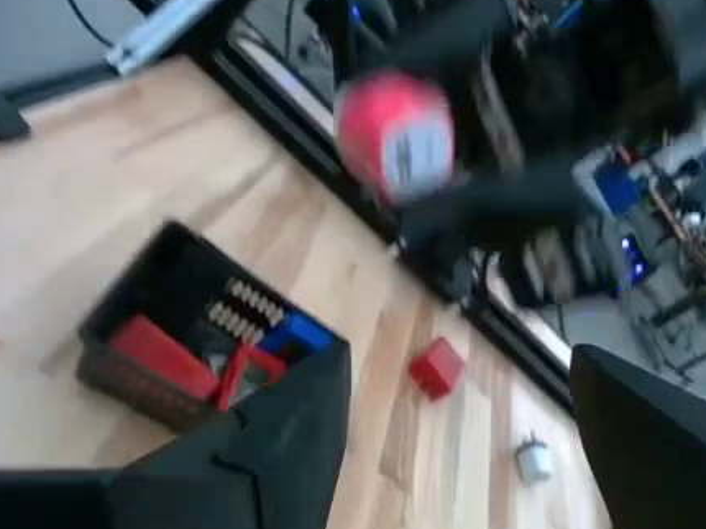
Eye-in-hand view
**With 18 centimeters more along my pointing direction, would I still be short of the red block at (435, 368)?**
yep

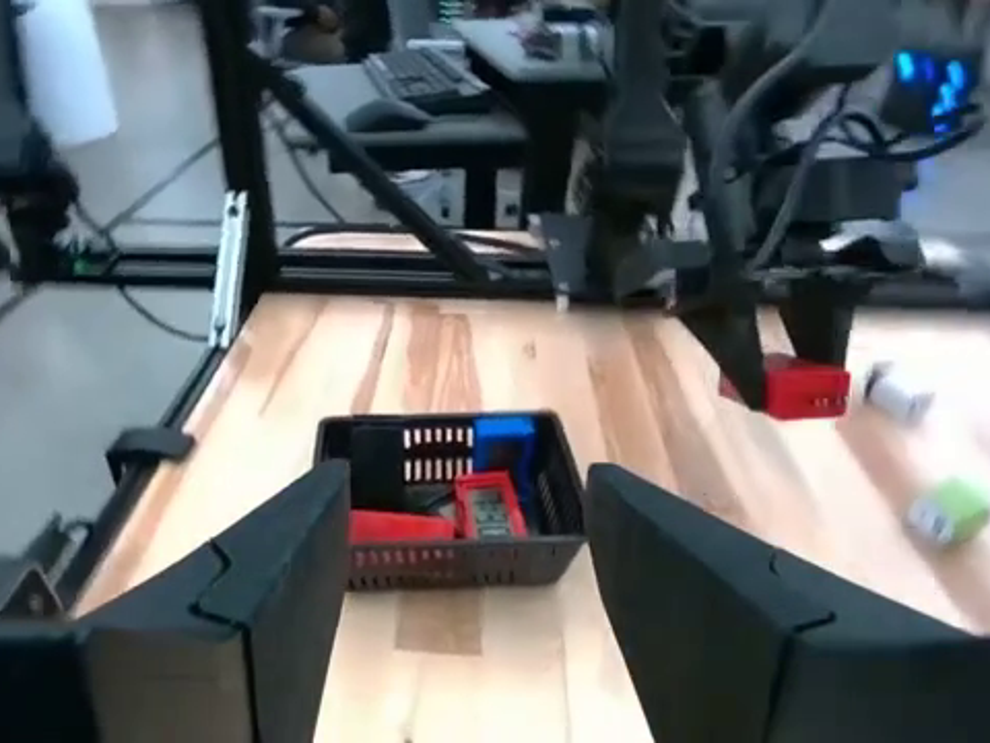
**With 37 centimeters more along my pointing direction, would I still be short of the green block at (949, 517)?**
nope

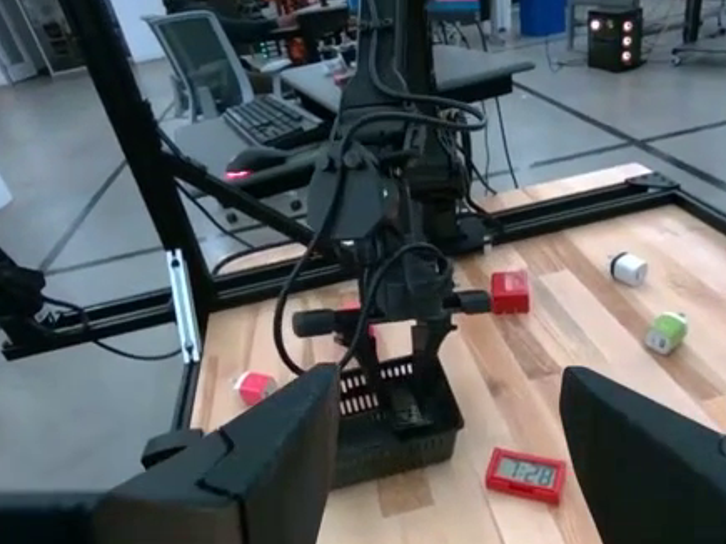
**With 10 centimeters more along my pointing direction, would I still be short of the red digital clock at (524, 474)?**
yep

